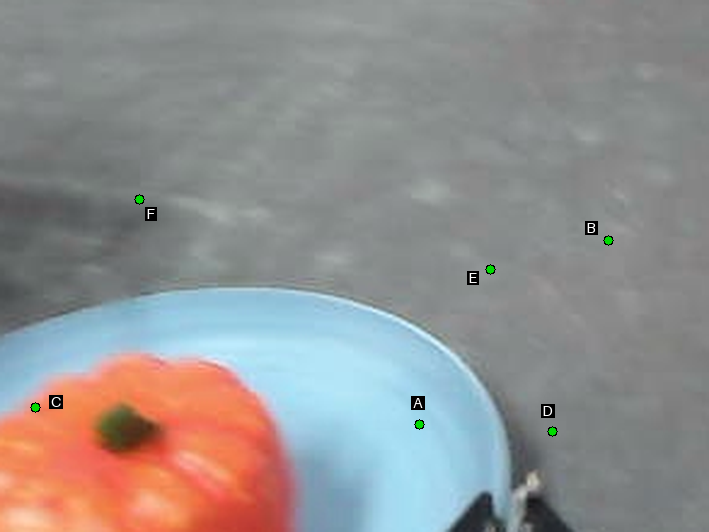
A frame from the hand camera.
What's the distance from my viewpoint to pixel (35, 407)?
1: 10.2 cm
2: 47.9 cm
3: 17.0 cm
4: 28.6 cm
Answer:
4
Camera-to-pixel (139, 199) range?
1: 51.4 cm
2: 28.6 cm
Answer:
1
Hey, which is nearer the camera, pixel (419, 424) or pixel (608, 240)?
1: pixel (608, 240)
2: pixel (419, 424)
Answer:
2
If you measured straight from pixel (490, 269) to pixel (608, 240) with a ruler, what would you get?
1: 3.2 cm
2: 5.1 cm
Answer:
2
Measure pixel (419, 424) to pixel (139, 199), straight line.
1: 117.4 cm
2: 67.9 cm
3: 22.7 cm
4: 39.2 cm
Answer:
3
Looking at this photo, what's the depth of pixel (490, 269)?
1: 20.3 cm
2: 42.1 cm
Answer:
2
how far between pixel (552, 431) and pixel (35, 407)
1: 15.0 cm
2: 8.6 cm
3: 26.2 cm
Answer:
1
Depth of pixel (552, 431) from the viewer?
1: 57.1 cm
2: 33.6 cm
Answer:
2
